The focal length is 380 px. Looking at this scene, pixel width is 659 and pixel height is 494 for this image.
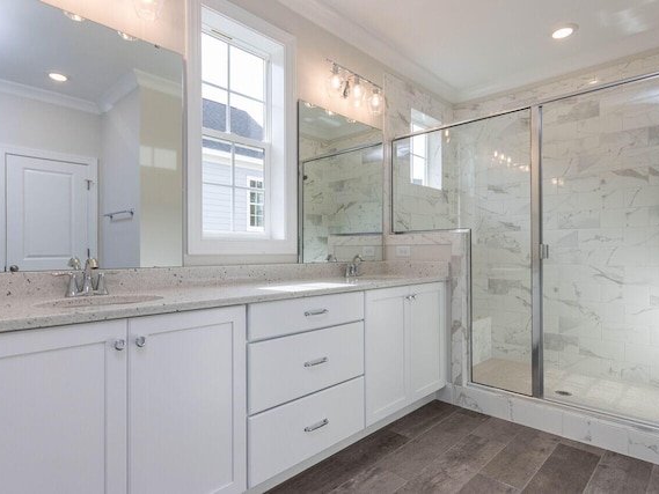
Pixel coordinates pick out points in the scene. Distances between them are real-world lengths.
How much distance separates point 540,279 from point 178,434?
2244 millimetres

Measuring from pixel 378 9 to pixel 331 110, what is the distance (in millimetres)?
715

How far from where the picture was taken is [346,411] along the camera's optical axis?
182cm

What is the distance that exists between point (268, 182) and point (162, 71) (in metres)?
0.84

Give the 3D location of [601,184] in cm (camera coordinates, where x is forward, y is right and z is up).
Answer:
(297, 211, 48)

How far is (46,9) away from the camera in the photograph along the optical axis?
1.48 metres

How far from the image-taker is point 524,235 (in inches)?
111

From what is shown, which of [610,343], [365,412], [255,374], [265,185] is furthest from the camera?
[610,343]

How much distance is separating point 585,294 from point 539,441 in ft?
4.45

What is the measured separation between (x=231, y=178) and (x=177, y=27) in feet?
2.60

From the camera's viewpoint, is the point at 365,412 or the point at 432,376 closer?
the point at 365,412

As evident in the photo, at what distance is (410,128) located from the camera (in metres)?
3.35

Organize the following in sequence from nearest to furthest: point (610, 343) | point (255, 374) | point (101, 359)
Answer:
1. point (101, 359)
2. point (255, 374)
3. point (610, 343)

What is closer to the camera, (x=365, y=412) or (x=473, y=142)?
(x=365, y=412)

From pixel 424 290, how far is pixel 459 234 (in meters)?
0.50

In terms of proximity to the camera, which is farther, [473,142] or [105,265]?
[473,142]

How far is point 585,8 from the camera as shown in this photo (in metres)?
2.54

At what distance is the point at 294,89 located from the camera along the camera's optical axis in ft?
7.87

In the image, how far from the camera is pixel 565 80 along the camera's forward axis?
330cm

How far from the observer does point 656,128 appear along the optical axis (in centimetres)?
265

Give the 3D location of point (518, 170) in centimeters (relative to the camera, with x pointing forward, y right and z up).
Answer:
(302, 149, 61)

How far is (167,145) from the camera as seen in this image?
1798mm

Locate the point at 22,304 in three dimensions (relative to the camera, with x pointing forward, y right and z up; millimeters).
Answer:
(1203, -1001, -189)
